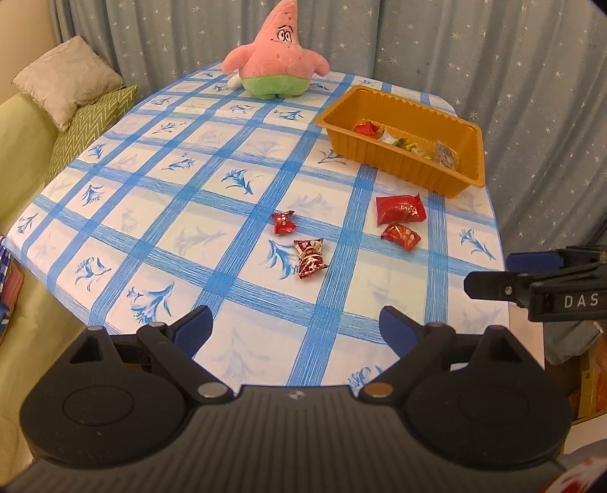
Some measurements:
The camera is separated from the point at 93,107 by 84 cm.
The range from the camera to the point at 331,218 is 37 cm.
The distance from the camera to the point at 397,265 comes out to 32 cm.
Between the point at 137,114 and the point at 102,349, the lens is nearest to the point at 102,349.
